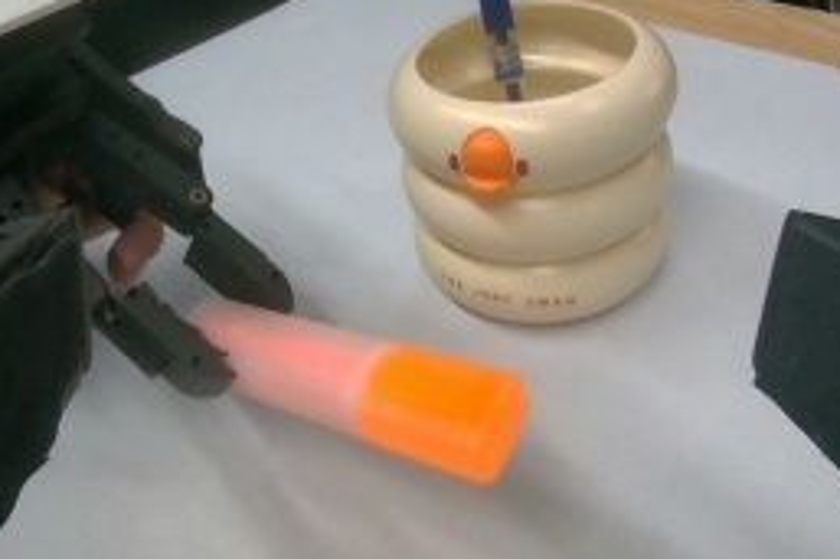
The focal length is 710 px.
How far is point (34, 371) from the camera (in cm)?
7.6
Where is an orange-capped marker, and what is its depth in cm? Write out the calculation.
Position in the image: (429, 403)
Endpoints: (337, 427), (370, 338)
Span in the image = √((370 - 337)² + (427 - 338)²) = 95 px
Real span ≈ 2.4 cm
Depth = focal length · real span / span in the image = 710 · 2.4 / 95 = 17.9 cm
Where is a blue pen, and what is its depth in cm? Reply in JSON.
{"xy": [495, 11], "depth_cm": 27.9}
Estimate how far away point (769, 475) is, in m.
0.216
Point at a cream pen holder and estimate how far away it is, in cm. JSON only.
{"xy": [534, 174], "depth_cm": 22.9}
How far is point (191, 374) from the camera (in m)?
0.201
